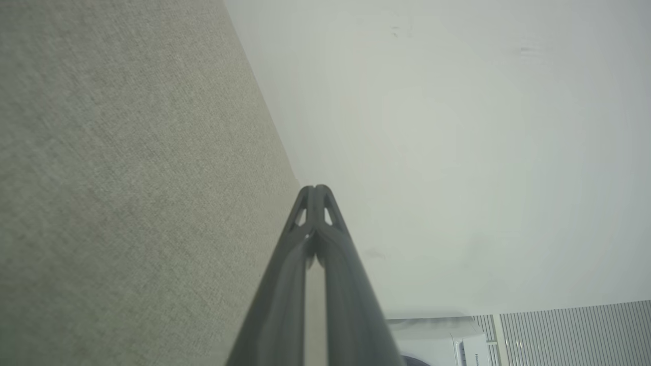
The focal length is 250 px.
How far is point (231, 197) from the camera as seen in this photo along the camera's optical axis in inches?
9.46

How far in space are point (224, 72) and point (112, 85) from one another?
13.5 cm

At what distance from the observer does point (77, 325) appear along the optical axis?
0.114 meters

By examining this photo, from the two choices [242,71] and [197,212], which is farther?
[242,71]

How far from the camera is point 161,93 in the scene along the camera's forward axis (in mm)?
179

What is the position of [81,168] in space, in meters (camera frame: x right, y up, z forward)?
(-0.127, 0.004, 0.124)

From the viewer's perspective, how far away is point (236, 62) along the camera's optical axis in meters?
0.295

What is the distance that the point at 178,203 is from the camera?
0.181m

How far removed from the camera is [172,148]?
0.598 ft

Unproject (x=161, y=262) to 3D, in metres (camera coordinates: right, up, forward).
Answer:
(-0.108, -0.058, 0.162)

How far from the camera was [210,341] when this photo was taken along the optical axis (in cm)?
19.1

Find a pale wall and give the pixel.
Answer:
(457, 153)

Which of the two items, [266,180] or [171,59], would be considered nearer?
[171,59]

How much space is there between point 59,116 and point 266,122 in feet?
0.791

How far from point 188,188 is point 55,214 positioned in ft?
0.275

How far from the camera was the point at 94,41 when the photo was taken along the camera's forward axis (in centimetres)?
13.8

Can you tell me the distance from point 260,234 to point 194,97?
0.156m

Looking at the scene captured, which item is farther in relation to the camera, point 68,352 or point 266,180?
point 266,180
